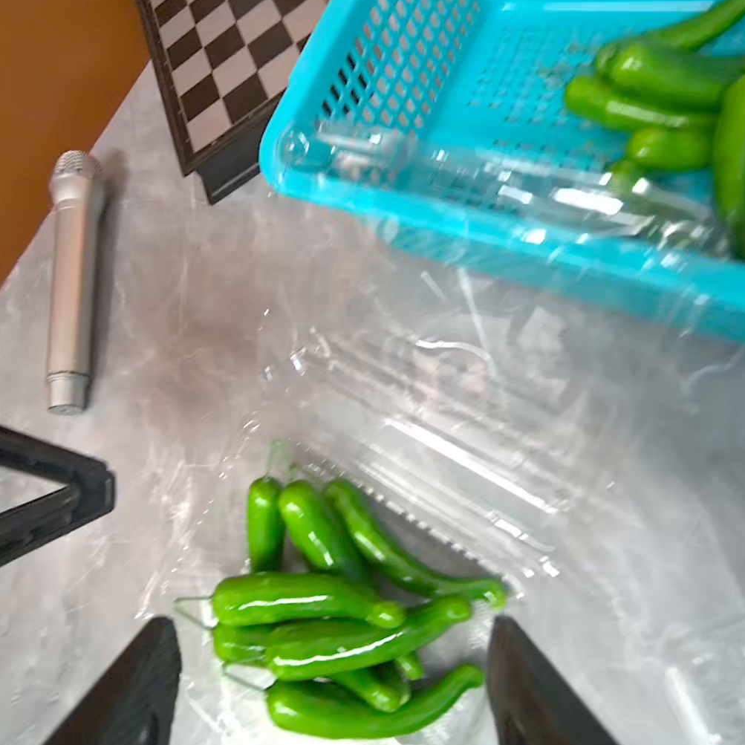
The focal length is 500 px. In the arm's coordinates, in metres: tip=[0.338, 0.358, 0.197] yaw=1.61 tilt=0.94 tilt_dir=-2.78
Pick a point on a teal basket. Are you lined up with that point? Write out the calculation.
Teal basket: at (470, 12)
Going straight down, the gripper lands at: (474, 613)
Error right in the image ≈ 0.039 m
Error up in the image ≈ 0.360 m
Image right, in the arm's axes = (cos(yaw), sin(yaw)) = (cos(1.61), sin(1.61)) = (-0.039, 0.999)
Image up, in the arm's axes = (-sin(yaw), cos(yaw)) = (-0.999, -0.039)
Move = error right · image right + error up · image up = 0.039 · (-0.039, 0.999) + 0.360 · (-0.999, -0.039) = (-0.361, 0.025) m
New position = tip + move = (0.338, 0.358) + (-0.361, 0.025) = (-0.023, 0.383) m
Distance to move = √((-0.361)² + 0.025²) = 0.362 m
Lined up (within 0.02 m)? 0.362 ≥ 0.02, so no
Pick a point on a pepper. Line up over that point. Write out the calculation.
Pepper: at (396, 563)
Going straight down, the gripper lands at: (474, 613)
Error right in the image ≈ -0.036 m
Error up in the image ≈ 0.021 m
Image right, in the arm's axes = (cos(yaw), sin(yaw)) = (cos(1.61), sin(1.61)) = (-0.039, 0.999)
Image up, in the arm's axes = (-sin(yaw), cos(yaw)) = (-0.999, -0.039)
Move = error right · image right + error up · image up = -0.036 · (-0.039, 0.999) + 0.021 · (-0.999, -0.039) = (-0.020, -0.037) m
New position = tip + move = (0.338, 0.358) + (-0.020, -0.037) = (0.318, 0.321) m
Distance to move = √((-0.020)² + (-0.037)²) = 0.042 m
Lined up before the move (within 0.02 m)? 0.042 ≥ 0.02, so no
